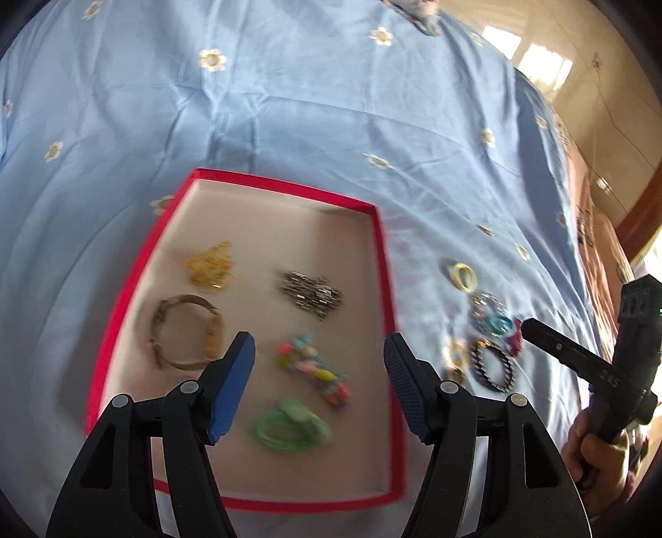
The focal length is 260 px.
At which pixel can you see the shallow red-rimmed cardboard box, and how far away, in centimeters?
(123, 306), 14.5 centimeters

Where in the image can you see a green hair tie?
(291, 426)

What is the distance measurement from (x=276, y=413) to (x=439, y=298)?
204mm

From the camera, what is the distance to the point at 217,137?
32.5cm

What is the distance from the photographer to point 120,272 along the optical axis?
6.74 inches

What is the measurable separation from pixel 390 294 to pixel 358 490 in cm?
16.2

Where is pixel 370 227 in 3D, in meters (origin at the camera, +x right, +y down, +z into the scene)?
(0.057, -0.050, 0.282)

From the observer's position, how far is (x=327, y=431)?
153 millimetres

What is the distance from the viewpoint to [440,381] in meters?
0.077

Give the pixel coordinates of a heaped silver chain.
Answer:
(313, 292)

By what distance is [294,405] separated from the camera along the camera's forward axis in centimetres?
15.3

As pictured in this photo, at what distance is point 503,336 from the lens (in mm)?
238

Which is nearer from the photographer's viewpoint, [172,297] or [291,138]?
[172,297]

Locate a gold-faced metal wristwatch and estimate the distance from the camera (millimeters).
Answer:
(185, 337), 169 millimeters

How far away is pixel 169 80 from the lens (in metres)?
0.265

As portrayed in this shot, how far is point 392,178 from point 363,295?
21.1 centimetres

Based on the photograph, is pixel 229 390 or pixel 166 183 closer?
pixel 229 390

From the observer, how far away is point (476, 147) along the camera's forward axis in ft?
1.470

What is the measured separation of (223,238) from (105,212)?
0.159 m

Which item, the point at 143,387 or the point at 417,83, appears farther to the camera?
the point at 417,83

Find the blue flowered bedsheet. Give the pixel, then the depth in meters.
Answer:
(310, 104), 0.367 meters

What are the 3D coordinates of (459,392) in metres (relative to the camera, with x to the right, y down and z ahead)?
(0.045, 0.039, 0.068)
